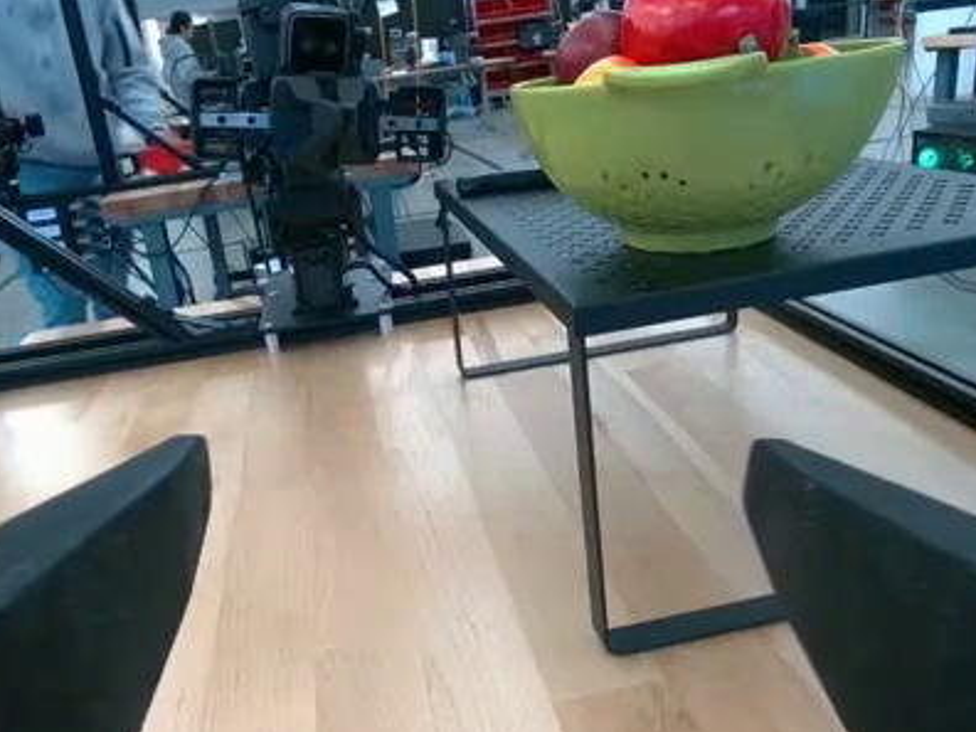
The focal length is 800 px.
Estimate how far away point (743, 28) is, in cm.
26.3
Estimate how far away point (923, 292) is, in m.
2.906
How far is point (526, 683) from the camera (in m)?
0.323
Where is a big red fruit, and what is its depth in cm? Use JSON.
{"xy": [706, 11], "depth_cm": 26.7}
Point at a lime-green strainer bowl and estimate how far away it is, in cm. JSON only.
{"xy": [696, 146], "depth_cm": 27.3}
